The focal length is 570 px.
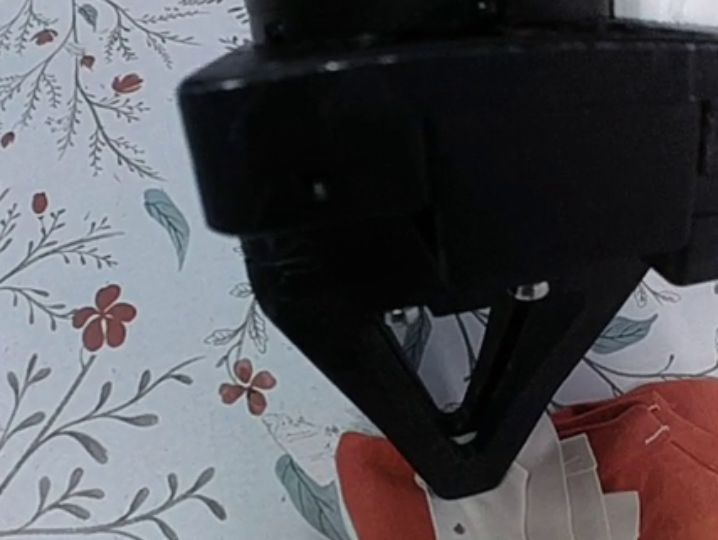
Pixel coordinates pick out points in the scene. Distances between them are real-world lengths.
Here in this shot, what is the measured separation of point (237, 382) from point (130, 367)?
0.099ft

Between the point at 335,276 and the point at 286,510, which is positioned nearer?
the point at 335,276

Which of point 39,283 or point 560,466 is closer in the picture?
point 560,466

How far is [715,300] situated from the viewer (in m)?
0.191

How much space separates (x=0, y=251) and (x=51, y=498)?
0.260ft

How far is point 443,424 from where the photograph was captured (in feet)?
0.389

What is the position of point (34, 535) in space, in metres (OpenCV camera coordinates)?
(-0.083, 0.065, 0.117)

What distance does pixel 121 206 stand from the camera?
17.1cm

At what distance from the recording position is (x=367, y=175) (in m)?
0.044

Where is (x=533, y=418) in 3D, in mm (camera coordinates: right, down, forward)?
(36, 31, 113)

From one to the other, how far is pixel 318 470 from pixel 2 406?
8.9 cm

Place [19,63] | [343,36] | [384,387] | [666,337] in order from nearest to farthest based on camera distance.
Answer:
[343,36] < [384,387] < [666,337] < [19,63]

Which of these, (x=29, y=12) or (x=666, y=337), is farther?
(x=29, y=12)

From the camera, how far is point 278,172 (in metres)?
0.044

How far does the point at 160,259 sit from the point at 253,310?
33 mm

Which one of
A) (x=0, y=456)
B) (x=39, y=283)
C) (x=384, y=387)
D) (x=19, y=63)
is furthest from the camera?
(x=19, y=63)

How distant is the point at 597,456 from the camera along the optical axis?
13.5 cm

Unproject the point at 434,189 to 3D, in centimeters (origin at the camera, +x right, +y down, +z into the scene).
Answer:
(0.6, -0.6, 4.5)

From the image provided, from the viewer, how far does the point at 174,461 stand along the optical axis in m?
0.134

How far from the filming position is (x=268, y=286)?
76 millimetres

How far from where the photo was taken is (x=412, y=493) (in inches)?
4.76

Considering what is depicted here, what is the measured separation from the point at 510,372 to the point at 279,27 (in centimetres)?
7.6
